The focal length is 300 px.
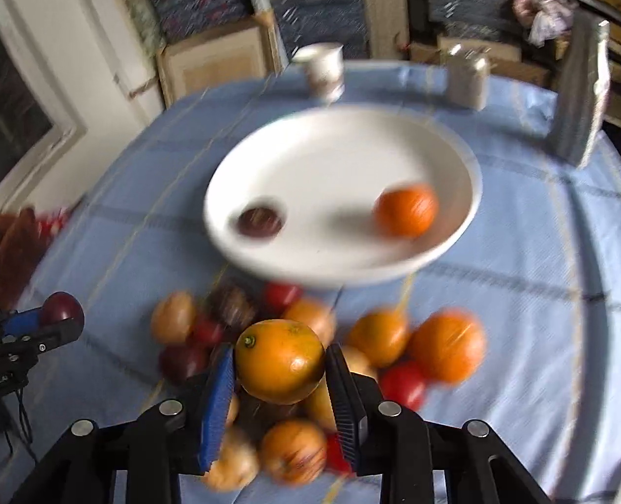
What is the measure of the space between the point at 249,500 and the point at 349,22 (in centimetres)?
142.2

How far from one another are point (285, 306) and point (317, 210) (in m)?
0.107

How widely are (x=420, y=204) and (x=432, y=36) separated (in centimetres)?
128.6

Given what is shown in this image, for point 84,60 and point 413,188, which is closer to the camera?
point 413,188

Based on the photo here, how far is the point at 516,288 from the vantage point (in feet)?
0.668

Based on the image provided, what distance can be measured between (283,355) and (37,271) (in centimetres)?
48.4

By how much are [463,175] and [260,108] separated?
37.0cm

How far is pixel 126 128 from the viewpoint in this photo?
3.979ft

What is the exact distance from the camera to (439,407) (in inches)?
6.51

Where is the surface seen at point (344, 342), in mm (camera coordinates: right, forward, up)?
(23, 190, -58)

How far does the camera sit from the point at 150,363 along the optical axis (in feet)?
0.721

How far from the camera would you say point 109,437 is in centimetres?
5.6

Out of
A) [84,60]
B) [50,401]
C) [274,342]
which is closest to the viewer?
[274,342]

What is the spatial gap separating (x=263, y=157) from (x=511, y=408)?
34.0cm

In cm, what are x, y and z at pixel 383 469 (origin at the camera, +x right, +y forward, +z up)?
(2.0, 5.9, -5.3)

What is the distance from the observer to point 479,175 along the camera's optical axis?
0.944 feet

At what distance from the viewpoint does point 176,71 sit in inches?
47.83

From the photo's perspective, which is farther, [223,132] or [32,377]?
[223,132]

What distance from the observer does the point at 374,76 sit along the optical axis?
0.476 meters

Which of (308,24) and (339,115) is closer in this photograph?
(339,115)

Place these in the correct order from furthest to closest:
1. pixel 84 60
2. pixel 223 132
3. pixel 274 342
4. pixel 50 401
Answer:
1. pixel 84 60
2. pixel 223 132
3. pixel 50 401
4. pixel 274 342

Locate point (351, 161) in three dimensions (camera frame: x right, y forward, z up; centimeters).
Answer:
(4.6, 32.0, 9.9)

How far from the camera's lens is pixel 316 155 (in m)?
0.336
